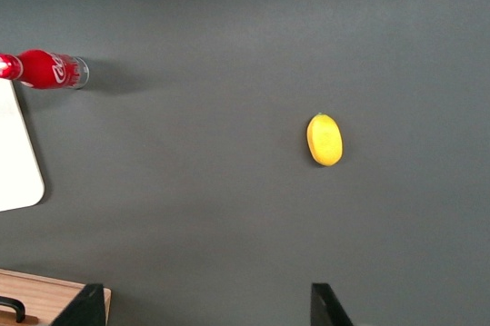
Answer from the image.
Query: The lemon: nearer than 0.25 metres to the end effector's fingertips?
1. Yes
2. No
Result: 2
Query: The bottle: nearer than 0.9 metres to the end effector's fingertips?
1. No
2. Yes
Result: 2
